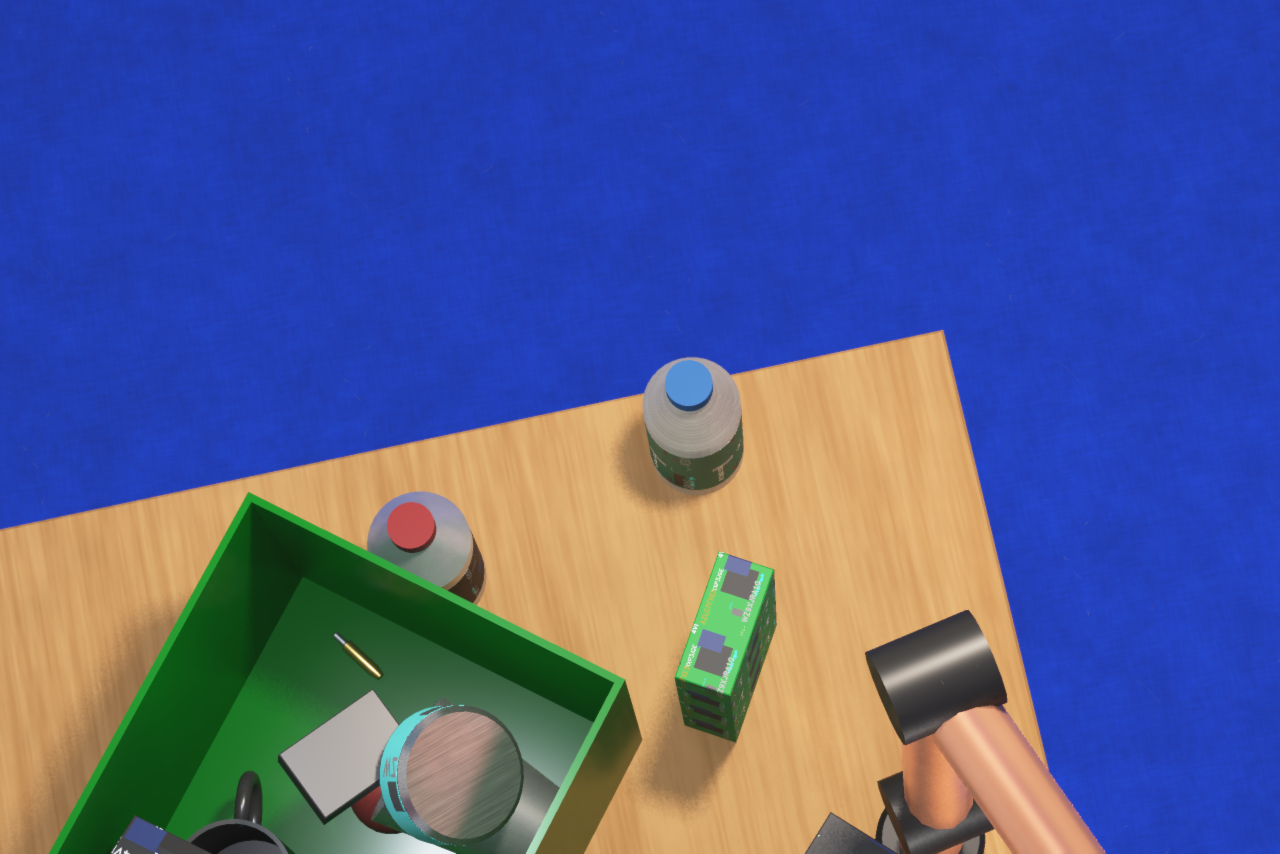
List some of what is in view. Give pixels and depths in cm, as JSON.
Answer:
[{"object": "mug", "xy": [242, 825], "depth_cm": 215.1}, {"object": "can", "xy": [451, 775], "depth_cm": 204.1}]

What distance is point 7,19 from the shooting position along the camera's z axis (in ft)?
10.72

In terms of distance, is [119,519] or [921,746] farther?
[119,519]

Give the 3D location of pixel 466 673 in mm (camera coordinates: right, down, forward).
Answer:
(-116, 165, 2248)

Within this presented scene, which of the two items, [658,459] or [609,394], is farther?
[609,394]

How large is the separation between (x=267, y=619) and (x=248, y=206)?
40.87 inches

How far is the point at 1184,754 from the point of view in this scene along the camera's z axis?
9.940 ft

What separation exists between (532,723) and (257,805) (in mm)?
189

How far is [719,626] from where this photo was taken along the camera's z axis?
207.3 centimetres

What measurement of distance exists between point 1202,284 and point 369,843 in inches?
48.30

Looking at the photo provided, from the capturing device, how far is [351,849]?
222.2 centimetres

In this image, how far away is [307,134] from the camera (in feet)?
10.57

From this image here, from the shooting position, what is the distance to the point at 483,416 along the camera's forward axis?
3.14m

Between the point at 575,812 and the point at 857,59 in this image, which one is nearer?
the point at 575,812

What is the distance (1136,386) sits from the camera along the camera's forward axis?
10.233 feet

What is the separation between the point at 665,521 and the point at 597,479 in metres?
0.06

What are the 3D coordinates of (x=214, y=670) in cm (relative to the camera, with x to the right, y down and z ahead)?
(-27.3, 15.6, 216.3)

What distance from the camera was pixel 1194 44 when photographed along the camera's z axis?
10.504ft
